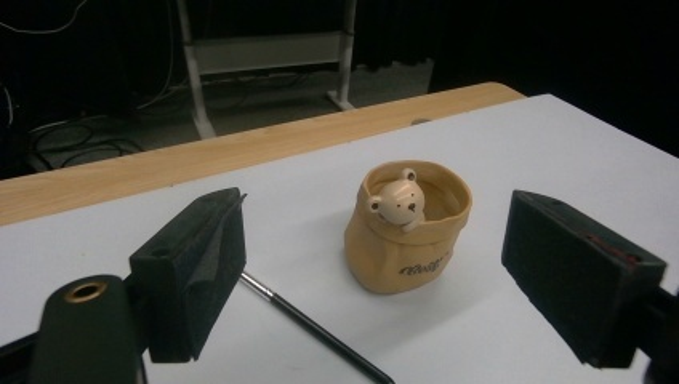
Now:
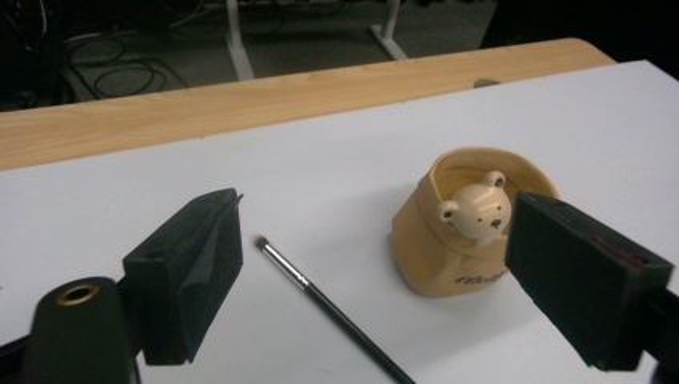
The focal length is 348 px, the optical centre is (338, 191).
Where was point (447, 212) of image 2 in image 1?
[374, 204]
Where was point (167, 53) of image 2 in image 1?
[134, 133]
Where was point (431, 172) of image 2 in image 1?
[364, 181]
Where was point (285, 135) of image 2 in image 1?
[247, 177]
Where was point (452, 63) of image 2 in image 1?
[391, 109]
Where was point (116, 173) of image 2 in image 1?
[91, 222]
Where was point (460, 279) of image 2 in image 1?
[402, 269]
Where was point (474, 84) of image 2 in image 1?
[411, 123]
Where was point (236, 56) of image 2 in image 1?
[202, 130]
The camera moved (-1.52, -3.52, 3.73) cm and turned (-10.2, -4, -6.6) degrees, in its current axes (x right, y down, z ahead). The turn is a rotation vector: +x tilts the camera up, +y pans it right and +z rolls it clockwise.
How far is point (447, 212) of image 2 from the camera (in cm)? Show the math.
Same point in image 1: (374, 204)
Lens distortion: small
Without the rotation = (374, 204) rotated by (10.2, 4, 6.6) degrees = (401, 147)
Shift in y = 147 - 212 = -65 px
Pixels from centre = 147 - 191 = -44 px
Depth = (focal length * move down - pixels from centre * move ahead) / shift = (348 * (-3.52) - (-44) * 3.73) / (-65) = (-1224.96 - (-164.12)) / (-65) = -1060.84 / (-65) = 16.3 cm
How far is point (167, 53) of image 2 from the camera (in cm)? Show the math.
Same point in image 1: (134, 133)
Lens distortion: small
Without the rotation = (134, 133) rotated by (10.2, 4, 6.6) degrees = (167, 48)
Shift in y = 48 - 53 = -5 px, too small to triangulate
Depth by eye ≈ 149.6 cm
